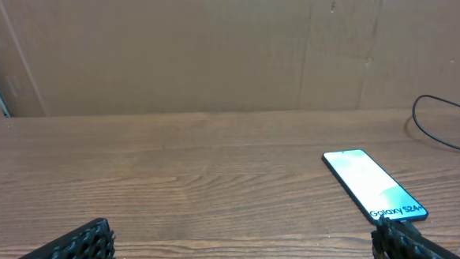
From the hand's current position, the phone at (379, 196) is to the right.
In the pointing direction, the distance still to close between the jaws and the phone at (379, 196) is 207 millimeters.
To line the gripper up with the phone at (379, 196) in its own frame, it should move 195 millimeters to the right and 144 millimeters down.
